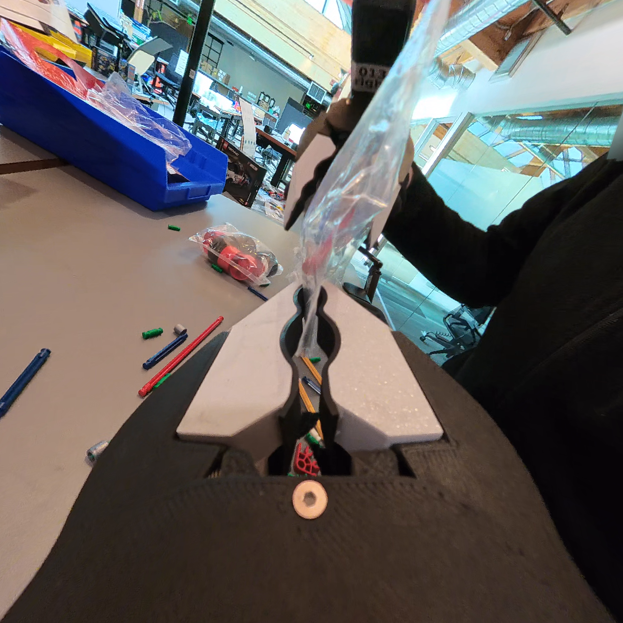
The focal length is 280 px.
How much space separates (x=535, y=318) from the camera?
0.285 meters

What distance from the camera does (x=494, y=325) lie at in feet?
1.129

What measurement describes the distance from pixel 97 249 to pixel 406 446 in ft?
1.274

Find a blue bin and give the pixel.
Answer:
[99,134]

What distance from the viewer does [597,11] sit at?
2253mm

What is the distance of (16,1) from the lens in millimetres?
229

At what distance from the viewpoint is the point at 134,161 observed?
41.2 cm

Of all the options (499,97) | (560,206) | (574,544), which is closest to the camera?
(574,544)

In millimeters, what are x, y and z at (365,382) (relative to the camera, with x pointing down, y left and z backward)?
(19, -15, -76)

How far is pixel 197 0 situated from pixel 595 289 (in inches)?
288.23

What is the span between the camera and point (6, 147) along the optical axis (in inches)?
15.22

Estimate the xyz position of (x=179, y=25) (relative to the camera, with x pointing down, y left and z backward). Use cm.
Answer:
(-510.8, 236.0, -488.0)

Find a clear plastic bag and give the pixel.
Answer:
(357, 177)

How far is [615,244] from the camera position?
244mm

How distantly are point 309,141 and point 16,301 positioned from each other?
283 mm

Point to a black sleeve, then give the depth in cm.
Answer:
[518,245], 38.4 cm

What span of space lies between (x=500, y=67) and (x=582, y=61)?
129.6 cm

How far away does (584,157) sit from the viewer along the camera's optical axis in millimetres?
3033

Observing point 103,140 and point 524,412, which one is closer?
point 524,412

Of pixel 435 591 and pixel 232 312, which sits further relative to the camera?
pixel 232 312
